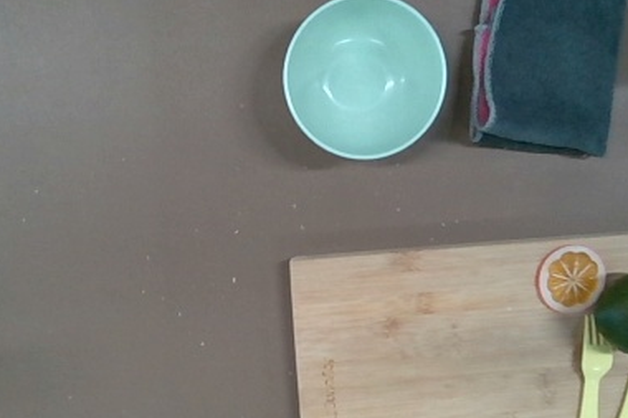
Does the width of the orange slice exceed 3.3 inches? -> no
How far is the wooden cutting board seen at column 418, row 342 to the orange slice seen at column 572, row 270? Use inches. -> 5.6 inches
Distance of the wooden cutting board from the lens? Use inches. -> 21.3 inches
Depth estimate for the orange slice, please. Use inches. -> 20.9 inches
